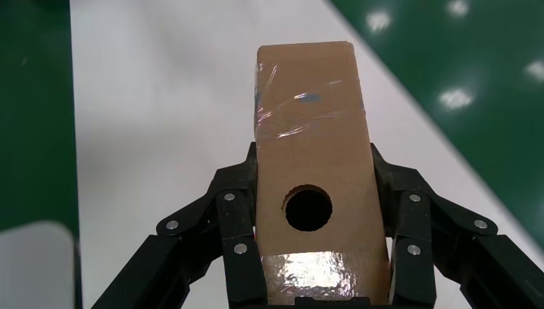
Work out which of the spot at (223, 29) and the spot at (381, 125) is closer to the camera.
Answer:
spot at (381, 125)
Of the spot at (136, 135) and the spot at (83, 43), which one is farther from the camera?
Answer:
spot at (83, 43)
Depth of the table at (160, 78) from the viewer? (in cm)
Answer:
61.4
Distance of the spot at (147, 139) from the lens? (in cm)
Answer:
53.9
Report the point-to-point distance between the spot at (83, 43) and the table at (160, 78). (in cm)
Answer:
19.4
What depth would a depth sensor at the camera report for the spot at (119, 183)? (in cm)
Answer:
49.5
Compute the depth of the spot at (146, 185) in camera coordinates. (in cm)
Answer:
49.3
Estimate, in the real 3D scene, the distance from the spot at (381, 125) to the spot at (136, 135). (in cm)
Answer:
40.7
